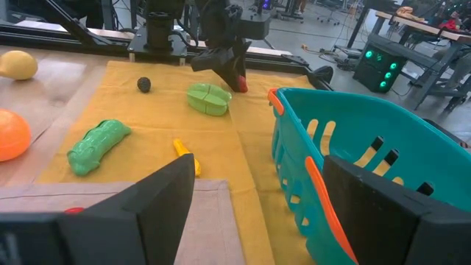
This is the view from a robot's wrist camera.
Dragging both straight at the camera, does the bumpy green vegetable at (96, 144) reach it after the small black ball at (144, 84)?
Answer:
no
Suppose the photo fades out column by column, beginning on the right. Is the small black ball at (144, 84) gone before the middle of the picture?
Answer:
no
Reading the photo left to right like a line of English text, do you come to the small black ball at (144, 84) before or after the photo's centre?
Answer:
before
